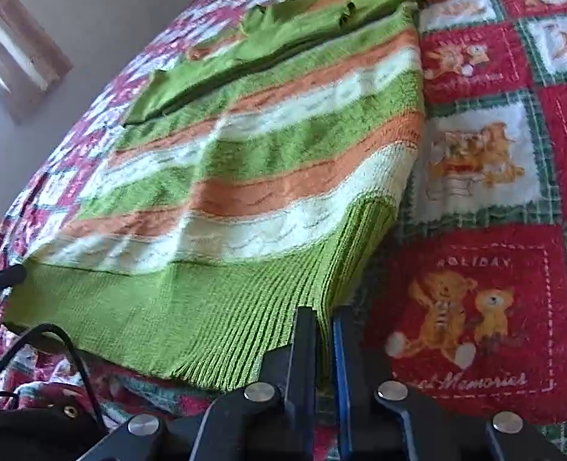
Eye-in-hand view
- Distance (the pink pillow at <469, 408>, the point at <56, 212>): no pink pillow visible
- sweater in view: true
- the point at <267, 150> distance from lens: 27.7 centimetres
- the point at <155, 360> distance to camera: 19.5 centimetres
